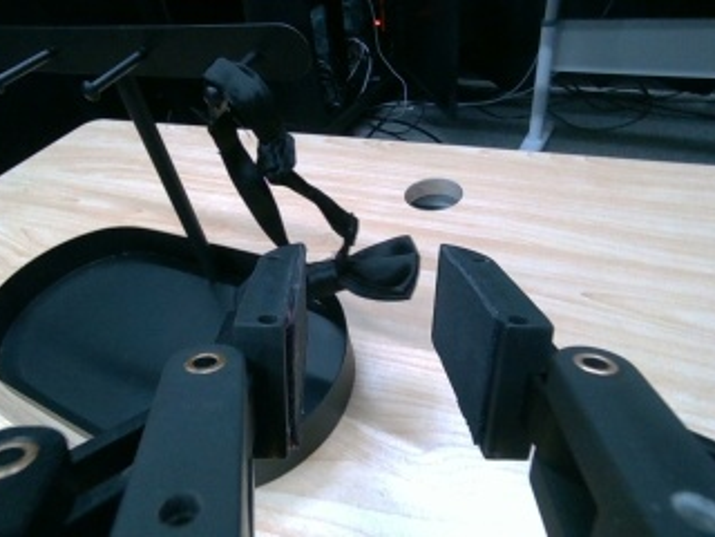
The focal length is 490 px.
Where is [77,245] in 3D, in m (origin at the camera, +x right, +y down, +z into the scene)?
(-0.240, -0.020, 0.402)

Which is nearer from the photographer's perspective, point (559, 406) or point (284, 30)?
point (559, 406)

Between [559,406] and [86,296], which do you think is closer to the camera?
[559,406]

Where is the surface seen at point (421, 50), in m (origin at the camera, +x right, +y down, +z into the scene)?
(0.215, -0.742, 1.662)

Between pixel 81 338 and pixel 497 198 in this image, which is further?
pixel 497 198

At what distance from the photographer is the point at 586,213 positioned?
379 mm

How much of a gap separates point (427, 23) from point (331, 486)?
1572mm

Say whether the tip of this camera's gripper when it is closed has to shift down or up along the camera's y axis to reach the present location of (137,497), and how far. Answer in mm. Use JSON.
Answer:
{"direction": "down", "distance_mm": 16}

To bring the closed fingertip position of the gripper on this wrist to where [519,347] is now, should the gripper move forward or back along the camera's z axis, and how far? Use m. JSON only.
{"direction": "back", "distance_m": 0.038}

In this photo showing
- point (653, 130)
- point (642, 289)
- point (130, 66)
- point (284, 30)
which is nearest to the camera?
point (284, 30)

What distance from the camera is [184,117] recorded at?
1.430m

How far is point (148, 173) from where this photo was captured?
535mm

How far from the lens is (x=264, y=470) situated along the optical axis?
0.244m

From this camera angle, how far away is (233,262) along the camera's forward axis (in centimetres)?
35.8

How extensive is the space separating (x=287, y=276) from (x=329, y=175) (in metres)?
0.395

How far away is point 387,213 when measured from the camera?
41.3 centimetres

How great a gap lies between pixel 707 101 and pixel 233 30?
1960mm

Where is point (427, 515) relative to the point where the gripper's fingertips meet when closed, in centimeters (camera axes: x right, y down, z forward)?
(3.0, 11.0, 11.8)

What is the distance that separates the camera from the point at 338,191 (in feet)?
1.480

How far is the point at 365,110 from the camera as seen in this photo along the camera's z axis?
6.034 ft

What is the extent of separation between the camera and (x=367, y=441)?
0.263m

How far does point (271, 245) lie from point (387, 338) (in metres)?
0.142

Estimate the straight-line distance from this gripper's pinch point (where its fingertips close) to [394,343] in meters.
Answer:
0.202

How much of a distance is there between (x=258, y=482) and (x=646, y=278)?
0.885ft

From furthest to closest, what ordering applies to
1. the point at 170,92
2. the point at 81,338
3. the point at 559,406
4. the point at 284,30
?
1. the point at 170,92
2. the point at 81,338
3. the point at 284,30
4. the point at 559,406

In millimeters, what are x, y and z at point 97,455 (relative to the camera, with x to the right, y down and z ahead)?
(-34, 24, 62)

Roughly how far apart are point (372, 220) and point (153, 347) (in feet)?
0.648
